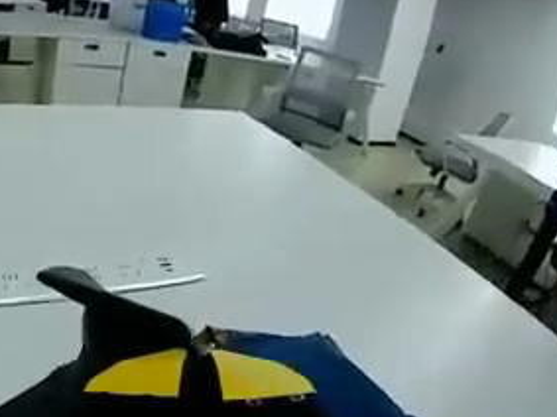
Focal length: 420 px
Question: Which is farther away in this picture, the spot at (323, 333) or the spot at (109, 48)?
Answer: The spot at (109, 48)

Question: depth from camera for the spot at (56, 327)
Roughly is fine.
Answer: 12 in

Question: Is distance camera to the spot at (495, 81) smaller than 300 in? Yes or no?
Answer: Yes

